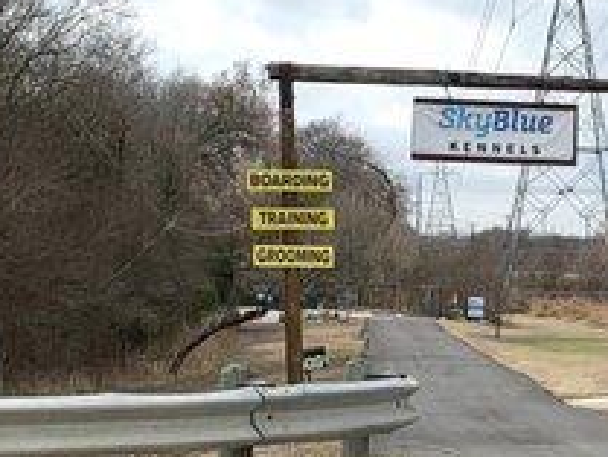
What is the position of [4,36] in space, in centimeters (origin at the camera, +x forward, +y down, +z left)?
(4104, -500, 779)

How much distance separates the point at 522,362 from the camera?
4408 centimetres

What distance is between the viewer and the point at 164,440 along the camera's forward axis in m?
11.0

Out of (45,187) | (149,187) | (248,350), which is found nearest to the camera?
(45,187)

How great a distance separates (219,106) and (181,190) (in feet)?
31.5

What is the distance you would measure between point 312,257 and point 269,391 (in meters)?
5.36

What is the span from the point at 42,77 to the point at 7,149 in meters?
7.13

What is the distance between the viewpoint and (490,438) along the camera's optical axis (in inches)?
790

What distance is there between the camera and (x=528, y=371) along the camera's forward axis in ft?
129

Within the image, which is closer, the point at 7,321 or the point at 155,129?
the point at 7,321

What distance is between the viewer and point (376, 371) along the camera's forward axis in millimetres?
13752

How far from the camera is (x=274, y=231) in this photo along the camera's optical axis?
17.4 m

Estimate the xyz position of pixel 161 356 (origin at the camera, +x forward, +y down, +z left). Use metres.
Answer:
(52.88, 4.46, 4.92)

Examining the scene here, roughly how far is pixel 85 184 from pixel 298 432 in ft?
110

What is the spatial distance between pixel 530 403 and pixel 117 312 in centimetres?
1958

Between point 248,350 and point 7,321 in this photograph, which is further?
point 248,350

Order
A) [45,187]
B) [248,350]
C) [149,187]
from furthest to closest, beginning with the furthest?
[248,350] → [149,187] → [45,187]

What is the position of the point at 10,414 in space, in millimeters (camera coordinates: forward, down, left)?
(10649, 1298, 2026)

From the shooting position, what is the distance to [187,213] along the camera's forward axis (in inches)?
1941

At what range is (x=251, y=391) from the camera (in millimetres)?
11503

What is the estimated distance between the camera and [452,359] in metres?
45.3

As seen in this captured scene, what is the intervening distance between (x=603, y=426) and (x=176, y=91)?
137 ft
